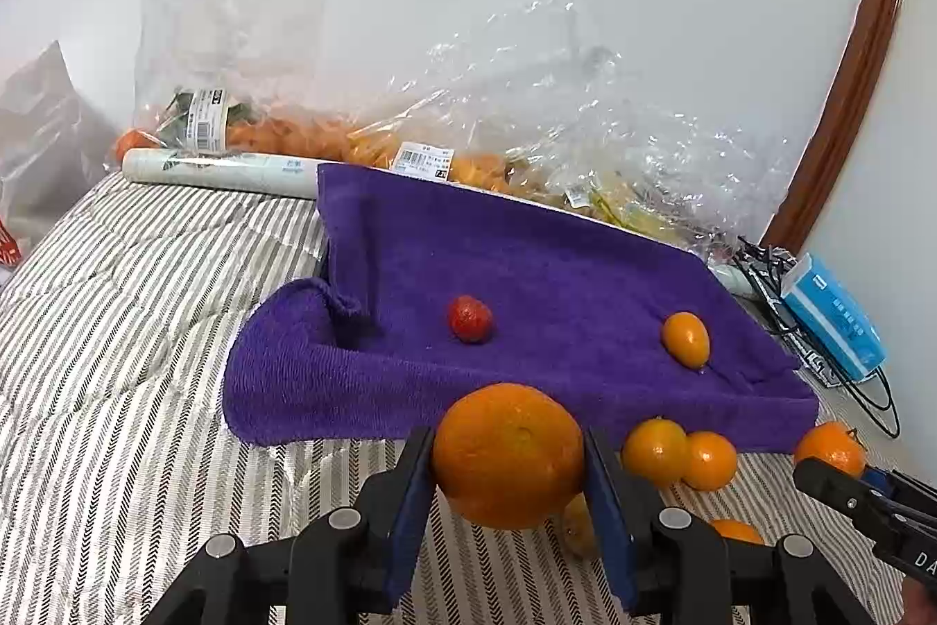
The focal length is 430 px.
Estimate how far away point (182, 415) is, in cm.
14.1
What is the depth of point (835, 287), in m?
0.391
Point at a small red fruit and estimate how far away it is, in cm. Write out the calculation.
Pixel: (471, 318)
Endpoints: (470, 296), (470, 343)
Apparent span = 343 - 296 = 47 px
Real span ≈ 2.5 cm
Distance = focal length · real span / apparent span = 430 · 2.5 / 47 = 22.9 cm
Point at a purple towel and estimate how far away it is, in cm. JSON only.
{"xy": [359, 378], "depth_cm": 15.3}
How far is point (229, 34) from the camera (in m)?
0.213
